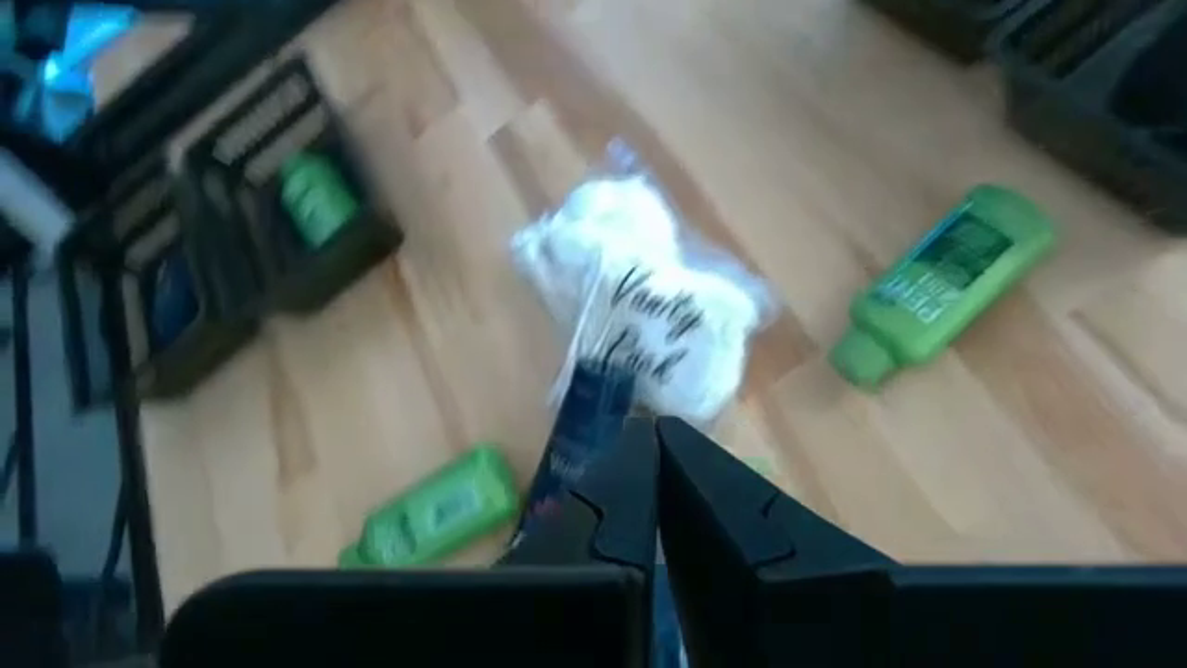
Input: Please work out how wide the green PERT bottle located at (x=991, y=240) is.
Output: 1.4 in.
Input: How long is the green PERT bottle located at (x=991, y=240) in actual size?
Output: 4.0 in.
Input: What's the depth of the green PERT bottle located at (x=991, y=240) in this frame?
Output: 9.4 in.
